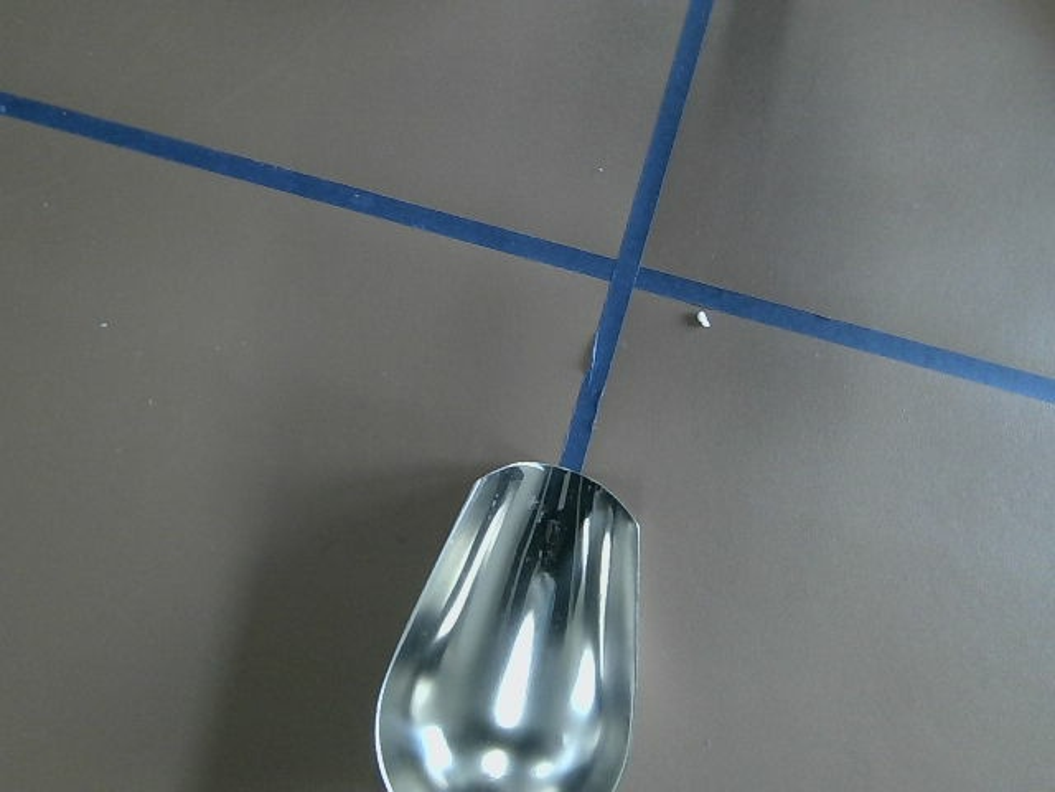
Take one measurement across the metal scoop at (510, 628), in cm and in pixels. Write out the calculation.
Real size: about 9.3 cm
Endpoints: (408, 626), (635, 631)
Apparent size = sqrt((635 - 408)^2 + (631 - 626)^2) = 227 px
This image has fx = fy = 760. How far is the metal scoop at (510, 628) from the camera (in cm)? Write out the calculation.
Distance = focal length * real size / apparent size = 760 * 9.3 / 227 = 31.1 cm
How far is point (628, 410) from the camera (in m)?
0.332
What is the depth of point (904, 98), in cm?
33.5
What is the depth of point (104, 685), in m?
0.330
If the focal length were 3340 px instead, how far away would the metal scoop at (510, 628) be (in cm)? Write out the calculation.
Distance = focal length * real size / apparent size = 3340 * 9.3 / 227 = 136.8 cm
